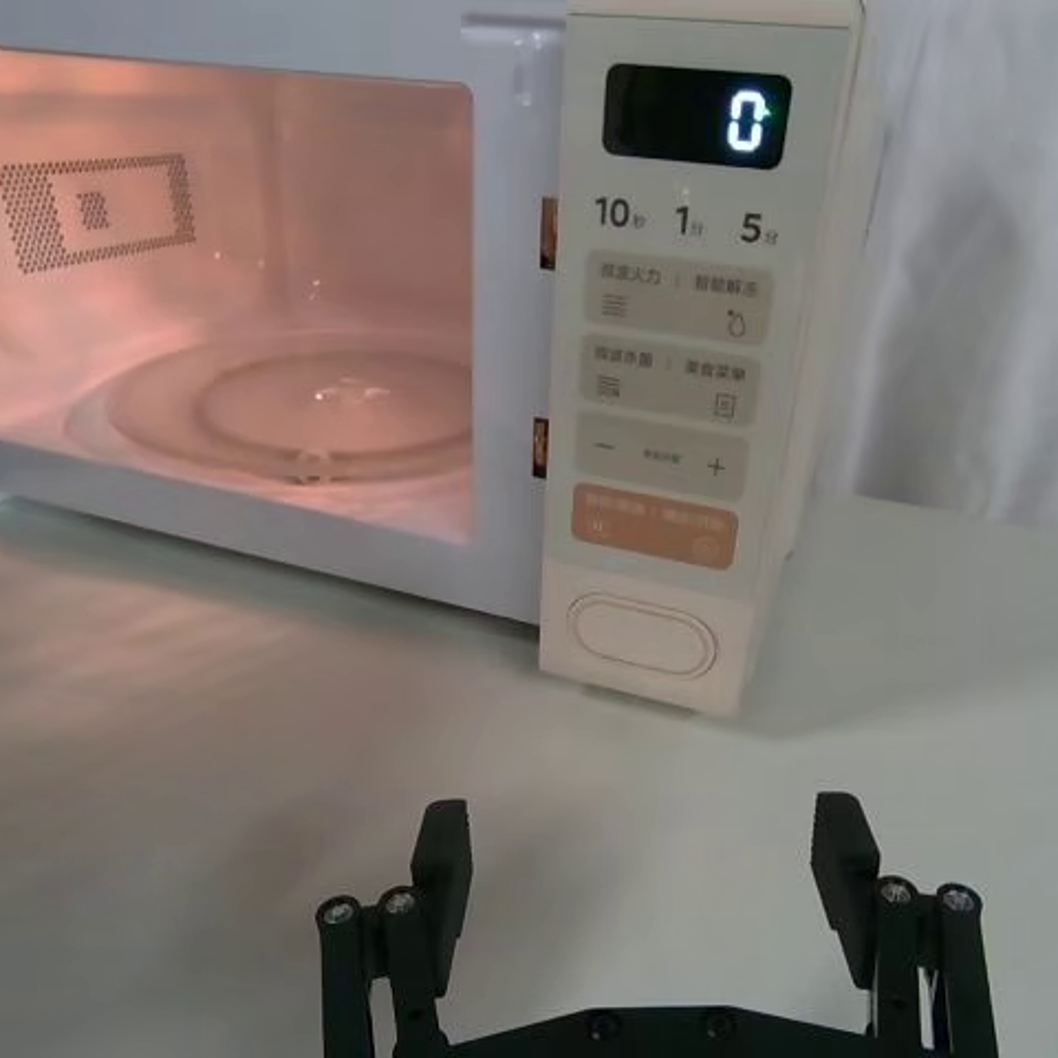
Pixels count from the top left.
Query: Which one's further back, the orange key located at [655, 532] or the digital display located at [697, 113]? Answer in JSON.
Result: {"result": "orange key"}
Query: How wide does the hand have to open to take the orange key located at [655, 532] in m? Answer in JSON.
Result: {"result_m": 0.021}
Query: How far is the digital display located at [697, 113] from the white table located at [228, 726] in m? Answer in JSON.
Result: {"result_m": 0.266}
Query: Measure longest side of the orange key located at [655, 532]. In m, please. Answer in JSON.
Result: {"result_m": 0.057}
